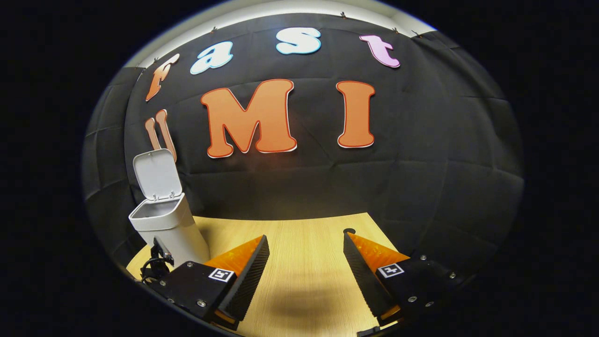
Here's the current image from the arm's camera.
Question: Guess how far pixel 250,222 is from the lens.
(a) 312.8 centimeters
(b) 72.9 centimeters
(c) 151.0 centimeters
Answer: b

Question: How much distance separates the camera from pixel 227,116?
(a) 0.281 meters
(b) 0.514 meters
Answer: b

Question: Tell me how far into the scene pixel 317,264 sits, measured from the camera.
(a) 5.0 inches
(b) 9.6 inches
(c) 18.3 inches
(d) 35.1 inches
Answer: c

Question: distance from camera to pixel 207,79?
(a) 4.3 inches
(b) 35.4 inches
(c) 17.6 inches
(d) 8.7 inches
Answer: c

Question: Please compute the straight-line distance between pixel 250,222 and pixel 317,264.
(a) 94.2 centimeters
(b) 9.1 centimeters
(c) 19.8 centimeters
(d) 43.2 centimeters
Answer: d

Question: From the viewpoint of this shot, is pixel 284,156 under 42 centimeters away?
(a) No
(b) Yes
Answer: a

